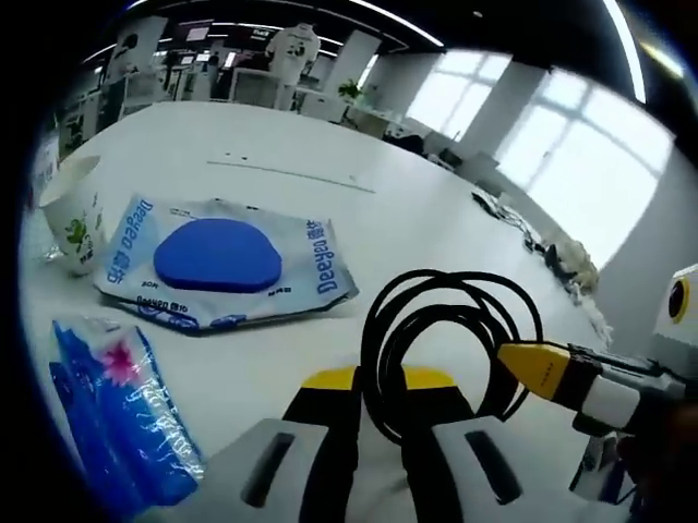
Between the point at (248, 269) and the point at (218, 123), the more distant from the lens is the point at (218, 123).
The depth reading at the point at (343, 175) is 39.5 cm.
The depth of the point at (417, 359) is 18.3 cm.
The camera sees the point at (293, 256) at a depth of 19.1 cm.
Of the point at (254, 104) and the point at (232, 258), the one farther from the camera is the point at (254, 104).
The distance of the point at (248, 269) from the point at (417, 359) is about 15.5 cm.
